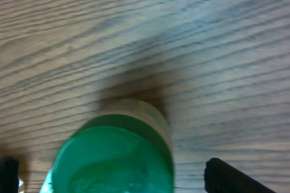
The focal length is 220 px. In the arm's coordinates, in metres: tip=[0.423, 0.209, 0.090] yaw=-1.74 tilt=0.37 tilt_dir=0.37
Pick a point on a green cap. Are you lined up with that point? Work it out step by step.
Green cap: at (113, 166)
Spot straight below the gripper: (120, 157)
Offset right in the image ~ -0.003 m
Offset up in the image ~ -0.005 m
Image right, in the arm's axes = (cos(yaw), sin(yaw)) = (cos(-1.74), sin(-1.74)) = (-0.168, -0.986)
Image up, in the arm's axes = (-sin(yaw), cos(yaw)) = (0.986, -0.168)
Move = offset right * image right + offset up * image up = -0.003 * (-0.168, -0.986) + (-0.005) * (0.986, -0.168) = (-0.004, 0.004) m
Goal = tip + move = (0.423, 0.209) + (-0.004, 0.004) = (0.419, 0.213) m
Distance to move = sqrt((-0.004)**2 + 0.004**2) = 0.006 m
Lined up (within 0.02 m)? 0.006 < 0.02, so yes
